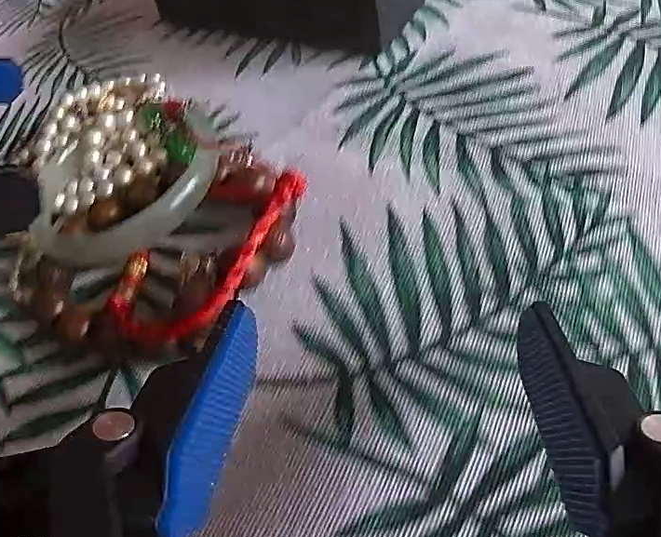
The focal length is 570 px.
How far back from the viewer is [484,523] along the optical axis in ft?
0.39

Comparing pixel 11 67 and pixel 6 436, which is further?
pixel 11 67

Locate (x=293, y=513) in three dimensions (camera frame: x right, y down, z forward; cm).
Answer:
(-1.0, 5.8, 12.8)

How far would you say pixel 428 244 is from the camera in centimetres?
16.6

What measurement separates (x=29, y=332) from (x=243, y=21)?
164mm

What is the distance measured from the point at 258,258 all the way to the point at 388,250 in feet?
0.13

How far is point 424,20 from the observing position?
0.24 metres

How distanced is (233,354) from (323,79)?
0.14 meters

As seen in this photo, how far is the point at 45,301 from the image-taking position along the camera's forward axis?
0.535 feet

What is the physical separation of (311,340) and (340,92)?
4.17 inches

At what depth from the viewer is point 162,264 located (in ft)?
0.58

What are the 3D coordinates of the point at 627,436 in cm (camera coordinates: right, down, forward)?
(4.3, 2.7, 7.5)

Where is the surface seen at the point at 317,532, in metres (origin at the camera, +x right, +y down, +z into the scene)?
(-0.004, 0.062, 0.124)

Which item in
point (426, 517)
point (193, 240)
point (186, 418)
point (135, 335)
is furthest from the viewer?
point (193, 240)

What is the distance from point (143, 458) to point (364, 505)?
0.06 m

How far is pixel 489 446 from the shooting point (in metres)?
0.13

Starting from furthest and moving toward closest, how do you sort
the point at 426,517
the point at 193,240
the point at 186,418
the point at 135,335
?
the point at 193,240 → the point at 135,335 → the point at 426,517 → the point at 186,418

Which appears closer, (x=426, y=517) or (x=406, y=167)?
(x=426, y=517)

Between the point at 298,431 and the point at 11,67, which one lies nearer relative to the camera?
the point at 298,431

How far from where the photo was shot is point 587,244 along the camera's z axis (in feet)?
0.51

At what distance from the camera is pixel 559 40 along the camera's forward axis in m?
0.21

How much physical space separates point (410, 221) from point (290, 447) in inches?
2.99

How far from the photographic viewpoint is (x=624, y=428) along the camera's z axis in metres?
0.08
